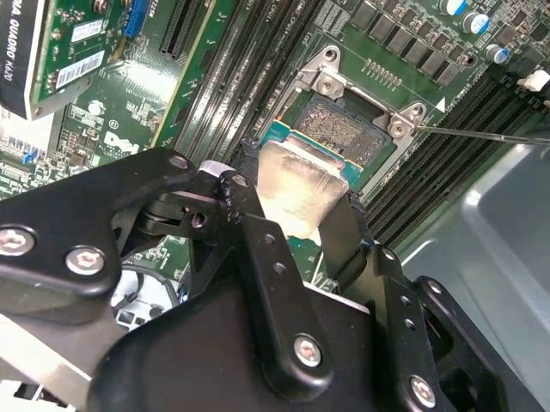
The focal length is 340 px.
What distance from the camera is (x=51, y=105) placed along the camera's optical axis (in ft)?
0.404

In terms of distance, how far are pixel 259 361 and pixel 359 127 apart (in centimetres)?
14.6

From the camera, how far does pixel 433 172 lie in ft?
0.654

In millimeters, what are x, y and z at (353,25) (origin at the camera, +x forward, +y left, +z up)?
(154, -37, 82)

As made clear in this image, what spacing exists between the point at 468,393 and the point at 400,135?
12.8cm

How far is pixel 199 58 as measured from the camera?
5.69 inches

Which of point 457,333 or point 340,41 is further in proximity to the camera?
point 340,41

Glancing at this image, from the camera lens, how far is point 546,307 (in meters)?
0.148

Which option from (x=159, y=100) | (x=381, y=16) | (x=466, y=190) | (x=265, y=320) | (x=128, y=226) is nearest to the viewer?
(x=265, y=320)

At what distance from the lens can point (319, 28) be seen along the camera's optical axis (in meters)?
0.157

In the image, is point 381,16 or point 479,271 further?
point 479,271

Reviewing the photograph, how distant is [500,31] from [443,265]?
0.418 ft

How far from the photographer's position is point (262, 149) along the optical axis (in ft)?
0.451

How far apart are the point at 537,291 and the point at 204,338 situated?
0.163 metres

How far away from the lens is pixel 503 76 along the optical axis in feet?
0.513

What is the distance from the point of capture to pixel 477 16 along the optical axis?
0.482ft

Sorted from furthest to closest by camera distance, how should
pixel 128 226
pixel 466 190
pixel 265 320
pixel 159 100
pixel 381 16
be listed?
pixel 466 190, pixel 159 100, pixel 381 16, pixel 128 226, pixel 265 320

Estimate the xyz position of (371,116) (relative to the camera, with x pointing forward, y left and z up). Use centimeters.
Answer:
(18.1, -5.2, 4.7)

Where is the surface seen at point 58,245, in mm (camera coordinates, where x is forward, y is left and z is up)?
(60, 38, -7)

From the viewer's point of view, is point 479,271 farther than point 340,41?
Yes

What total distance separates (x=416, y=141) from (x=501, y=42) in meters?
0.059

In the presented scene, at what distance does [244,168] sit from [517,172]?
16.1 centimetres

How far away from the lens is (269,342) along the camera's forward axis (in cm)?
6.2
